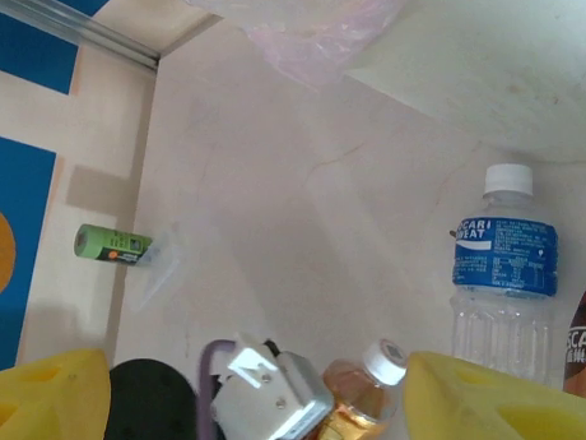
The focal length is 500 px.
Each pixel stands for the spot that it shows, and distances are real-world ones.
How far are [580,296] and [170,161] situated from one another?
60.1cm

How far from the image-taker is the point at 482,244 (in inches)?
13.51

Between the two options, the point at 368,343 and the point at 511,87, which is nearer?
the point at 511,87

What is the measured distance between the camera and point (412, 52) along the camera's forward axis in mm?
218

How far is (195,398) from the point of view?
0.276m

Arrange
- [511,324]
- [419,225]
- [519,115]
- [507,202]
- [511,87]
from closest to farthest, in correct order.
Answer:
1. [511,87]
2. [519,115]
3. [511,324]
4. [507,202]
5. [419,225]

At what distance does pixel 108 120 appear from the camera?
89.0 cm

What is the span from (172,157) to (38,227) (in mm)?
247

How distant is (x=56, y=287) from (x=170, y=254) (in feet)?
0.803

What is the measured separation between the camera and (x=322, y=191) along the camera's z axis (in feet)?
1.771

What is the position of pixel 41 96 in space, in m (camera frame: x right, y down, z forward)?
(-0.426, -0.209, 0.803)

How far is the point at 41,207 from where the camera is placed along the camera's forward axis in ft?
2.582

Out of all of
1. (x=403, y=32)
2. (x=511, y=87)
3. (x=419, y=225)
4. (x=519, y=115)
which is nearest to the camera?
(x=403, y=32)

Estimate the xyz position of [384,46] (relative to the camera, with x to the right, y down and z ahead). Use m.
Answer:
(0.038, -0.073, 0.211)

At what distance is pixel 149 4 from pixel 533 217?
2.308 ft

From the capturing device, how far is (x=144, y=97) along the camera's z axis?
94.9 cm

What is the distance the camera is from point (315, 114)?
1.882 feet

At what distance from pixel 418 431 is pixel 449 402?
17 millimetres

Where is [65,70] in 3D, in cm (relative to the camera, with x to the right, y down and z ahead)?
(-40.0, -26.3, 83.7)

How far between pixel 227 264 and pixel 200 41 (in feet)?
1.319

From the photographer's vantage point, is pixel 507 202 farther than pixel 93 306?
No

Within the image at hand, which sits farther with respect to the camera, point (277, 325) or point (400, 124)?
point (277, 325)

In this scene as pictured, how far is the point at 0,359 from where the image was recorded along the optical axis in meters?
0.723
